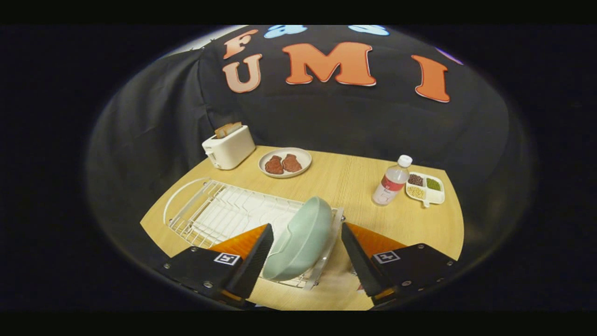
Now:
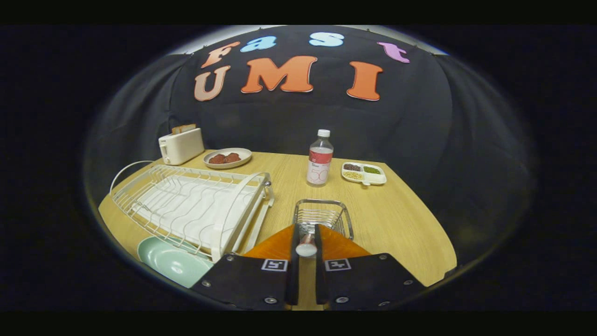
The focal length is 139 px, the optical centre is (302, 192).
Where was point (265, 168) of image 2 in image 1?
[328, 176]
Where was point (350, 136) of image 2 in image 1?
[417, 140]
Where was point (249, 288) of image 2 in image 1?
on the gripper
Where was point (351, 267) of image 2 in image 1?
on the gripper
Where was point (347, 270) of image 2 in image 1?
on the gripper
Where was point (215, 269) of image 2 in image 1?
on the gripper
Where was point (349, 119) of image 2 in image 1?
[415, 120]
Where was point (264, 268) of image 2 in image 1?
on the gripper
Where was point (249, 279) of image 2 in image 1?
on the gripper
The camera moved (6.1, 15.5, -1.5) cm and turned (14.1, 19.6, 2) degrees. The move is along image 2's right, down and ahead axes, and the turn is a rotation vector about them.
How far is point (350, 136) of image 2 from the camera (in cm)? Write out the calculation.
Match in image 1: (417, 140)
Lens distortion: too large to triangulate
Depth by eye ~ 58.7 cm
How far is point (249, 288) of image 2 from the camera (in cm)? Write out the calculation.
Match in image 1: it moves with the camera, so can't triangulate
Depth by eye ~ 5.5 cm
